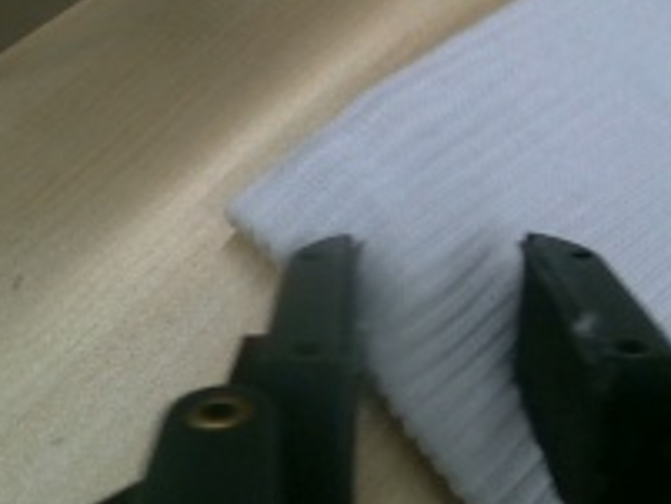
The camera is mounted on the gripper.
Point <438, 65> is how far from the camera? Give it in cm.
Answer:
I'd say 11.6 centimeters.
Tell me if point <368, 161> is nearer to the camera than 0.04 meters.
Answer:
Nope
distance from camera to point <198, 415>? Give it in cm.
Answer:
About 6.8 centimeters from the camera.
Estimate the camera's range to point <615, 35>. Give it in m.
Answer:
About 0.127 meters from the camera.
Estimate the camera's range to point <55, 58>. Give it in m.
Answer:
The depth is 0.124 meters.
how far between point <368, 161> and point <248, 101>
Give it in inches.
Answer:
roughly 1.3 inches
